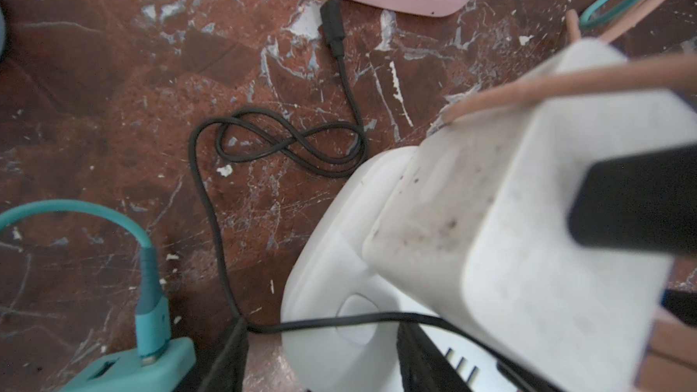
The marble at <151, 39> closer than 0.3 metres to the fingertips?
a: No b: Yes
b
sideways offset the teal charger at <123, 386> vs gripper
a: 0.067 metres right b: 0.067 metres left
b
Along the viewing direction, how far away is the teal charger at <123, 386>?
a: 0.042 metres b: 0.089 metres c: 0.189 metres
b
